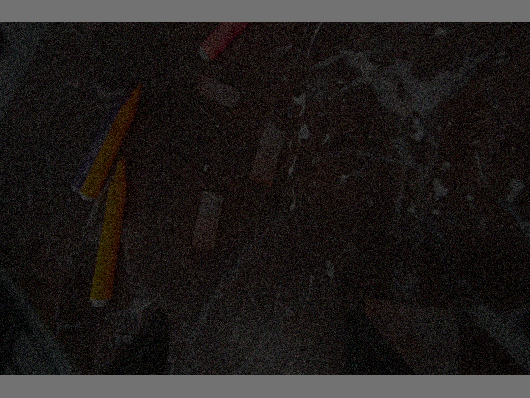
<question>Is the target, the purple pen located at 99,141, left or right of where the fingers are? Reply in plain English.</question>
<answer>For the purple pen located at 99,141, it's left.</answer>
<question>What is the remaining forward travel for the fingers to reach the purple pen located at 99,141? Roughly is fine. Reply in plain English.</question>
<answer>That'd be 208 mm.</answer>
